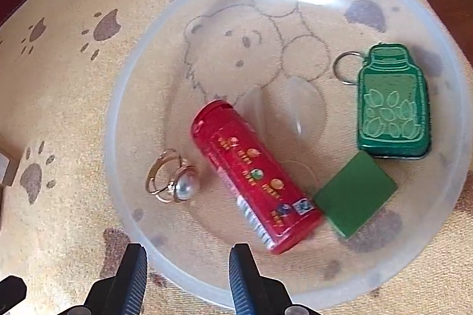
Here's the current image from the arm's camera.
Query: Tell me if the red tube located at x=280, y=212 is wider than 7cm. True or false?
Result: false
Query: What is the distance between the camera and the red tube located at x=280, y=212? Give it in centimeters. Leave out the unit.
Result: 15.1
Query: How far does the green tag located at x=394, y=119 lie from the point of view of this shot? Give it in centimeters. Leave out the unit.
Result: 14.3
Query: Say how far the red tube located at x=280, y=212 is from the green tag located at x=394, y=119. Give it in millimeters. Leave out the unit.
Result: 78
